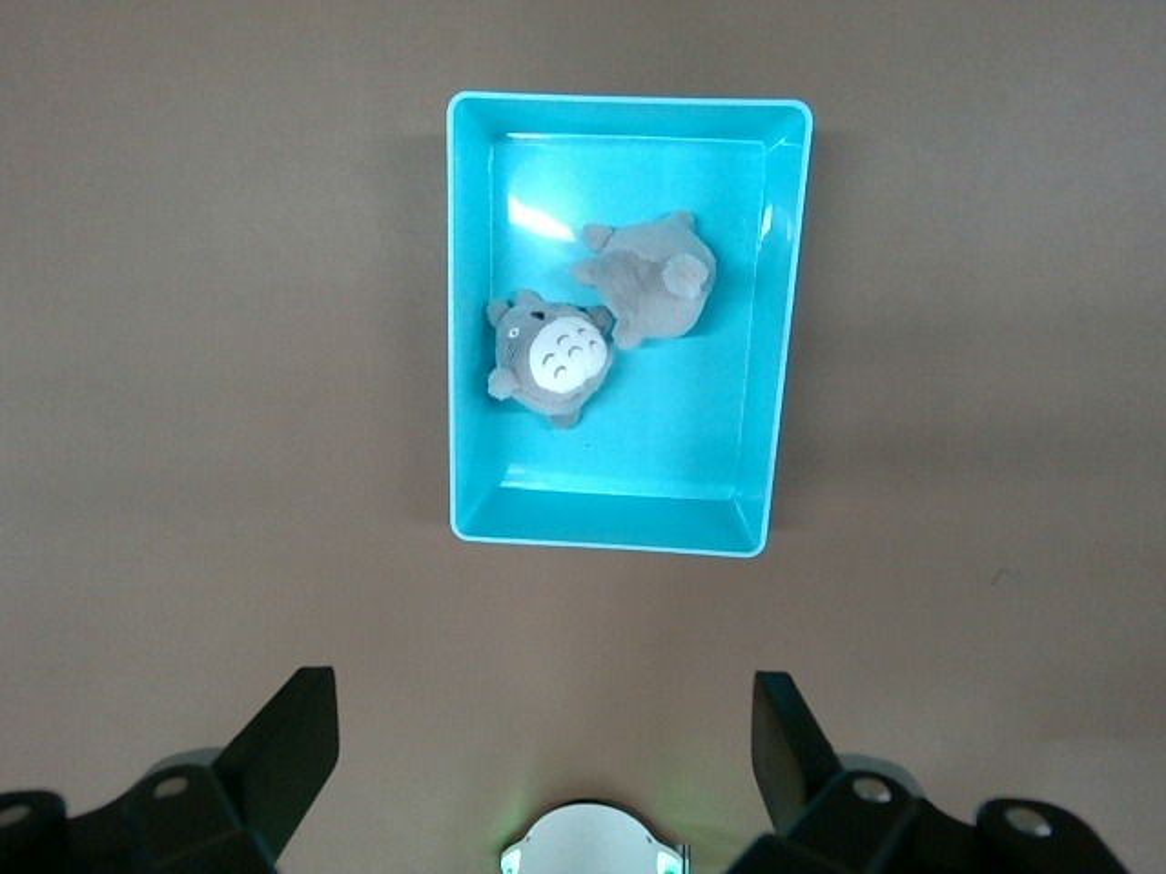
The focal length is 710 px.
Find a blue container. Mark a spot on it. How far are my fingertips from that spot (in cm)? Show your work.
Where the fingertips would meet: pixel (544, 711), depth ≈ 16.4 cm
Blue container: pixel (605, 528), depth ≈ 56.9 cm
Ahead = object depth - fingertip depth = 56.9 - 16.4 = 40.5 cm
Right of the fingertips ≈ 2.4 cm
Down from the fingertips ≈ 0.5 cm
Distance = sqrt(ahead^2 + right^2 + down^2) = sqrt(40.5^2 + 2.4^2 + 0.5^2) = 40.6 cm
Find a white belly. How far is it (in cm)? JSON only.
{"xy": [556, 355], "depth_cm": 53.7}
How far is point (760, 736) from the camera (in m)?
0.145
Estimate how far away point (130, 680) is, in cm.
72.1
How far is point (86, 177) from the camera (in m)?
0.591
